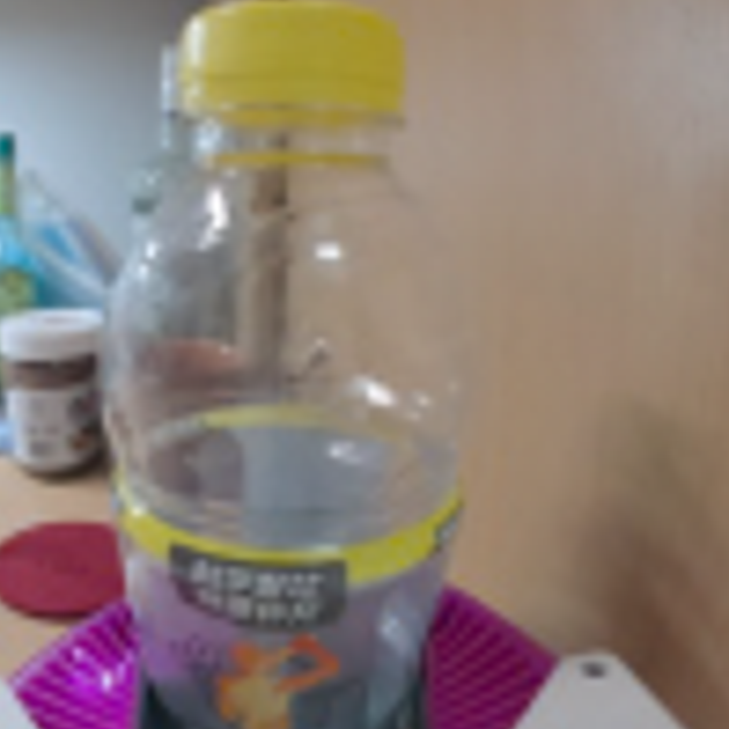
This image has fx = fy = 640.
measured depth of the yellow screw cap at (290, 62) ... 8.0 centimetres.
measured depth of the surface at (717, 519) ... 13.1 centimetres.
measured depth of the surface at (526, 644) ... 11.0 centimetres.
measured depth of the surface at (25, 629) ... 26.0 centimetres.
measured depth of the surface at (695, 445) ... 13.8 centimetres.
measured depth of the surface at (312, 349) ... 8.0 centimetres.
